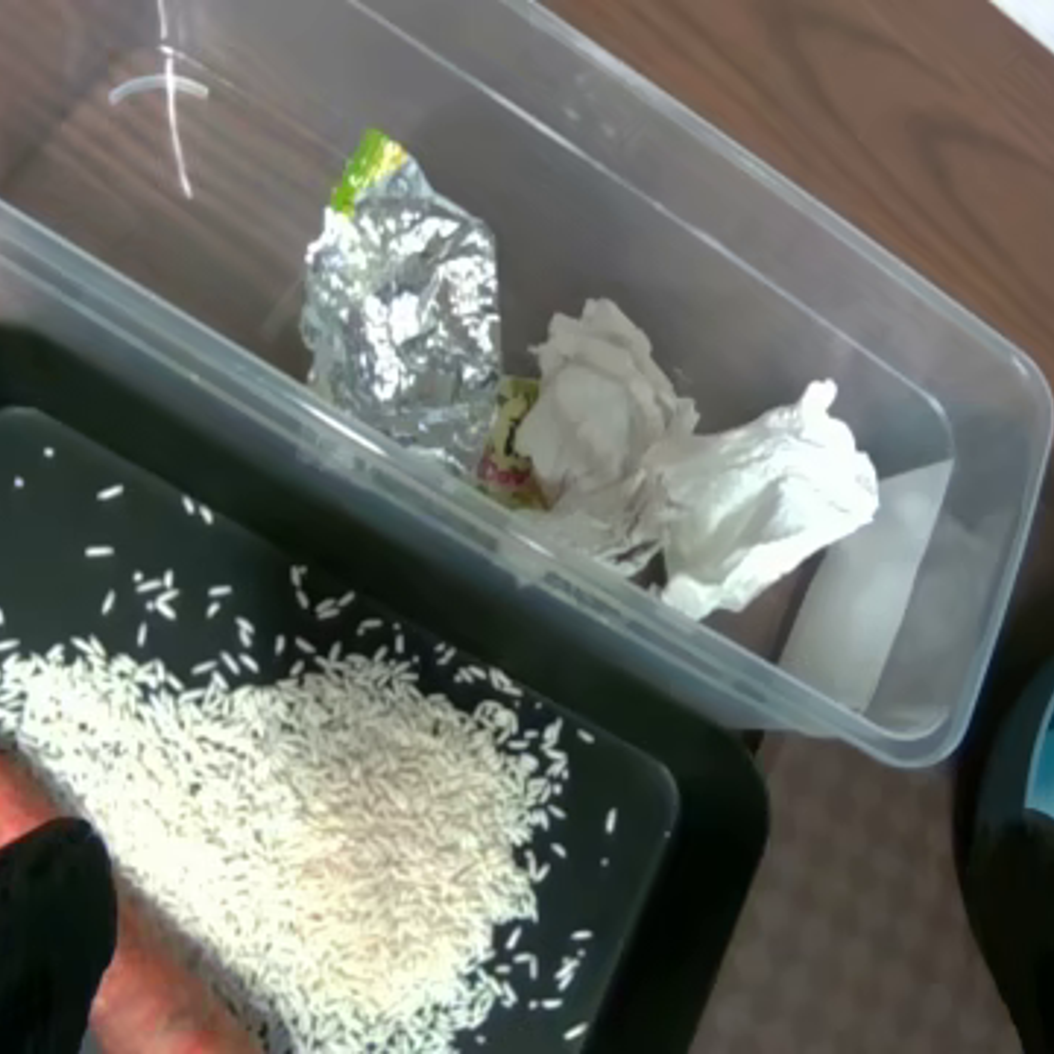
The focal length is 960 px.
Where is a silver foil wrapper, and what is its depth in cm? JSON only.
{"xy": [402, 253], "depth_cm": 28.4}
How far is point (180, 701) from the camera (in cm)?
27.0
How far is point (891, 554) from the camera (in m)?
0.305
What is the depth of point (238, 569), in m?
0.285
